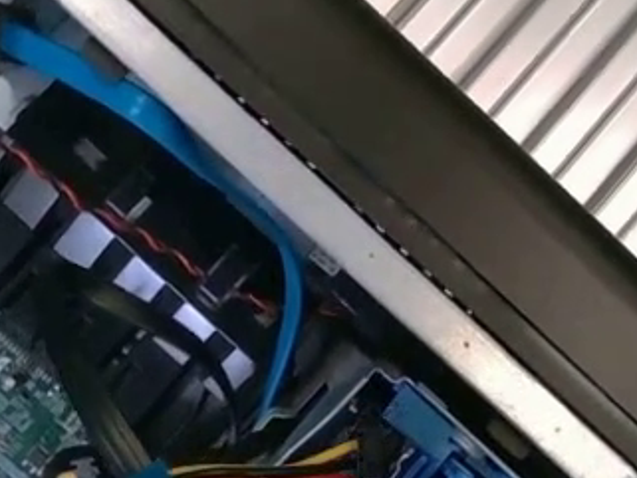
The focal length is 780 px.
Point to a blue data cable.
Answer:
(153, 119)

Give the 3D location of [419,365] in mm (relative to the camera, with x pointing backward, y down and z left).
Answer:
(-197, 32, -26)

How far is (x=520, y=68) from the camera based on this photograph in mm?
359

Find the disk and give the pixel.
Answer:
[435, 465]

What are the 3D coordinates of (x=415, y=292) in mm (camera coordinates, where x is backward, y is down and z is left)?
(-170, 12, -21)

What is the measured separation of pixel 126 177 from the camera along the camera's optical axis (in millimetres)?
227

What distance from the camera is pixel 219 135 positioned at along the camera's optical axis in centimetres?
16.7

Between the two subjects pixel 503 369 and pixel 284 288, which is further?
pixel 284 288

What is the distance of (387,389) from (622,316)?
0.185 ft

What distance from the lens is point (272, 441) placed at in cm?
21.5

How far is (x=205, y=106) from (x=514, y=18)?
236 mm

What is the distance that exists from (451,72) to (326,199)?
0.208 meters

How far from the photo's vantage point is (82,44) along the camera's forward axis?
183 millimetres

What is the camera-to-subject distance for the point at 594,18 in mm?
364

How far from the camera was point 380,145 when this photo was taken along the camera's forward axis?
16.9 cm

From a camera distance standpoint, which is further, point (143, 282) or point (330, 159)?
point (143, 282)

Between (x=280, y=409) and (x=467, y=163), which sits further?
(x=280, y=409)

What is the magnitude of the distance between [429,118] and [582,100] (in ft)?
0.718

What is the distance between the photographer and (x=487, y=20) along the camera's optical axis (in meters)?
0.358
